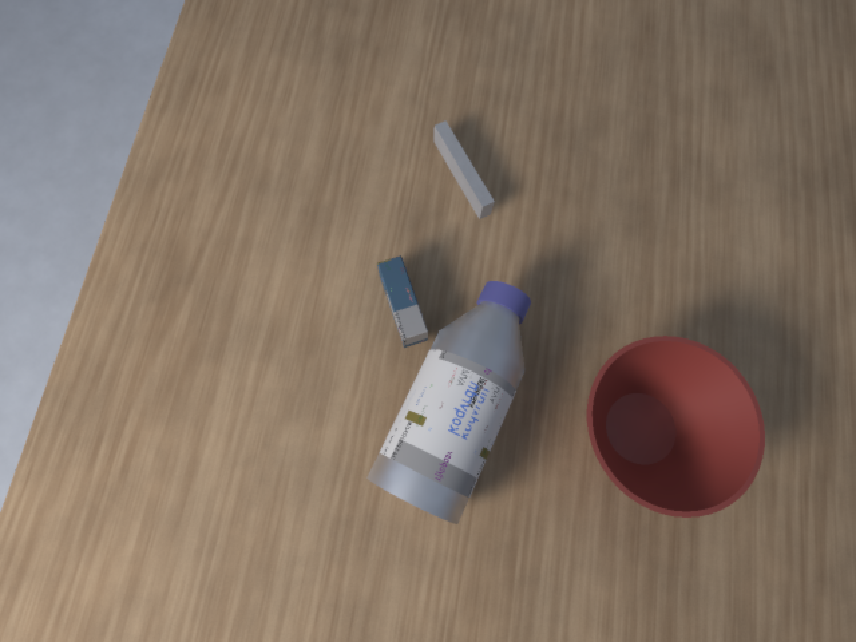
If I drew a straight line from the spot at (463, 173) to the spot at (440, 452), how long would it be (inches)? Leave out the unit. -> 7.4
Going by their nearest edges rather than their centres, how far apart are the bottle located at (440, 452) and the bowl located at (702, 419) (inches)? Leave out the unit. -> 1.5
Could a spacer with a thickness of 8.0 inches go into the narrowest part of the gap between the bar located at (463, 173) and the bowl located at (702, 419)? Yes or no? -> no
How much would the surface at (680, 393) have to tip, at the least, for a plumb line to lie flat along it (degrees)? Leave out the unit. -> 28
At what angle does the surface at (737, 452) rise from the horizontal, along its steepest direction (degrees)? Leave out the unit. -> 64
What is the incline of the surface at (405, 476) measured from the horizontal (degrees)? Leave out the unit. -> 18
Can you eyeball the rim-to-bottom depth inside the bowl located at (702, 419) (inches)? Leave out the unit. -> 1.8
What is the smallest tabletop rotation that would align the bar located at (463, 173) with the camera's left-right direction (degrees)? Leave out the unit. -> 63
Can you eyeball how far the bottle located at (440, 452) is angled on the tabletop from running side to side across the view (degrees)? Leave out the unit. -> 64
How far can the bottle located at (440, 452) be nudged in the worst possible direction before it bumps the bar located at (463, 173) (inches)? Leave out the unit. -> 2.3
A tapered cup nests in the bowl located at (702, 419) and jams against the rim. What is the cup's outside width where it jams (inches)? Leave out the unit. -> 3.6
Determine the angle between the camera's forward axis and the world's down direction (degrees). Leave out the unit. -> 15
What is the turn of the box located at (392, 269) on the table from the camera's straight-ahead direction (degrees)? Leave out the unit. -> 23
